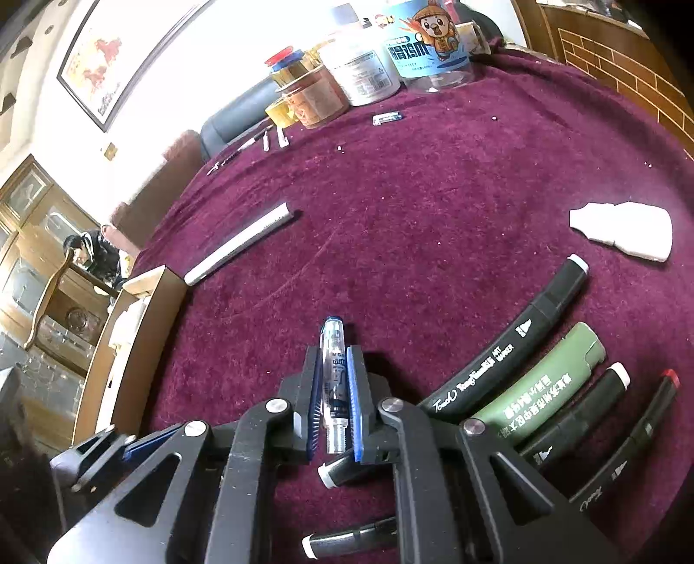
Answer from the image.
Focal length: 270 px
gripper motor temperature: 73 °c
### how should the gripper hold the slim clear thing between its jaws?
grip it gently but firmly around the middle so it doesn't slip or crack.

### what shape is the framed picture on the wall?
rectangular

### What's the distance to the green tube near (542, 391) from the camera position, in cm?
6.5

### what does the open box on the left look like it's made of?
cardboard

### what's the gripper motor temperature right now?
73 °c

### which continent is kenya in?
kenya is in africa.

